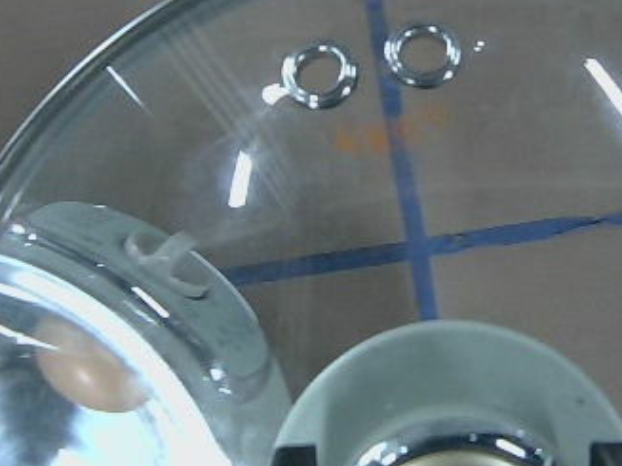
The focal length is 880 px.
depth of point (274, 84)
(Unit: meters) Roughly 0.242 m.
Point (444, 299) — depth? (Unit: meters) Roughly 0.437 m.
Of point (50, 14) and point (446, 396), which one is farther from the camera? Point (50, 14).
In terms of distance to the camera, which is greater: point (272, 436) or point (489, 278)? Point (489, 278).
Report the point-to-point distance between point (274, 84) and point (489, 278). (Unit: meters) Roughly 0.226 m.
